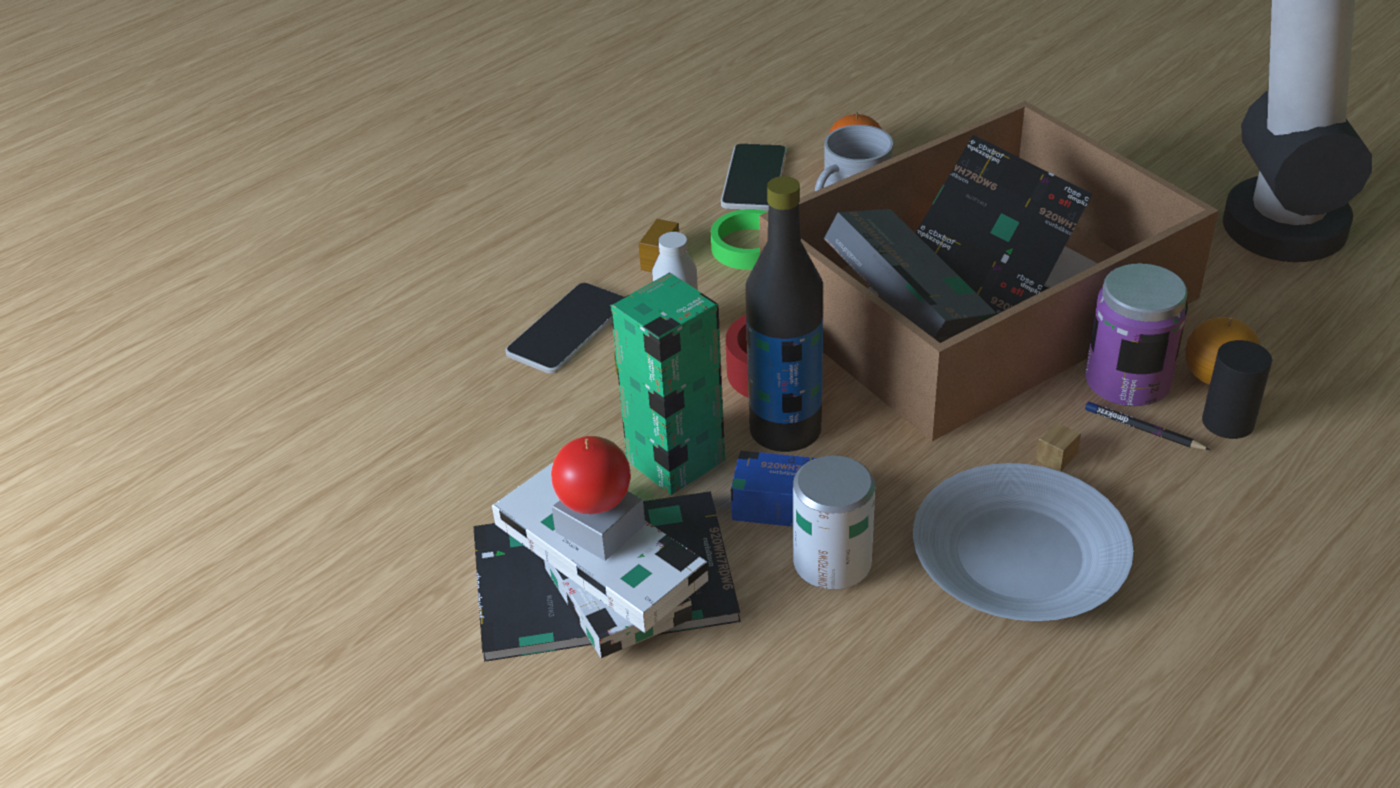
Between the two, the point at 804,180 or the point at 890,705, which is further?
the point at 804,180

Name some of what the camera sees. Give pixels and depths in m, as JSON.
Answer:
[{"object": "box", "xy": [907, 272], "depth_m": 1.573}, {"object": "phone", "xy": [564, 329], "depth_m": 1.706}]

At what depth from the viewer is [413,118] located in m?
2.093

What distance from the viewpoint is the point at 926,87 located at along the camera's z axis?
82.56 inches

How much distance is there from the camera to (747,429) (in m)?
1.578

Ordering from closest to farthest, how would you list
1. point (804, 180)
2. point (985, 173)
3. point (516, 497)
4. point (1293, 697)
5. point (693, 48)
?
1. point (1293, 697)
2. point (516, 497)
3. point (985, 173)
4. point (804, 180)
5. point (693, 48)

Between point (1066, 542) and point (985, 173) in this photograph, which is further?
point (985, 173)

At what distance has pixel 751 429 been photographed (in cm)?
156.4

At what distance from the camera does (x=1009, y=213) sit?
1.674 m

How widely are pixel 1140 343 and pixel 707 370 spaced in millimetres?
444

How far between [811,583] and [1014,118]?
71.3cm

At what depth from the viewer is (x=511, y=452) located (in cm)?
156.7

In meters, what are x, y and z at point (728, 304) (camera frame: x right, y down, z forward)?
(0.033, -0.104, 1.742)

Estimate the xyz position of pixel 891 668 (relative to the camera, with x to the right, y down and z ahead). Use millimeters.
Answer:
(170, 244, 1332)

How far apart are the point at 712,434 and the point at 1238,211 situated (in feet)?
2.392

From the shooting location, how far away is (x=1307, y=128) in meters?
1.669

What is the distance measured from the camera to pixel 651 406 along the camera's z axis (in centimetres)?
144.9

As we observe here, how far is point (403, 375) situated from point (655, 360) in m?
0.395
